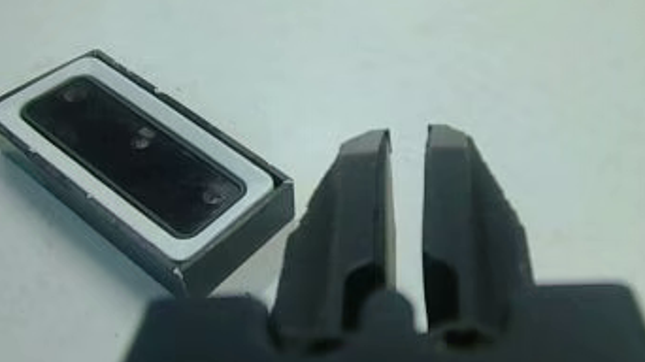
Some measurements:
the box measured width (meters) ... 0.052
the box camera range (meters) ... 0.192
